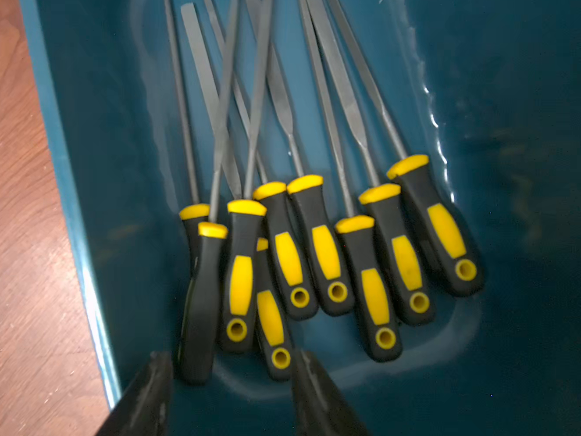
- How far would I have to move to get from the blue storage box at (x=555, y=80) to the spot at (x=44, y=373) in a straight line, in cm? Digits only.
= 24.6
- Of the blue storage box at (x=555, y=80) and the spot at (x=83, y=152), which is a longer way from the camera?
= blue storage box at (x=555, y=80)
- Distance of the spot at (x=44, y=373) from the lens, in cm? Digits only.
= 13.7
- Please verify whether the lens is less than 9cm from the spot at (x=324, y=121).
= No
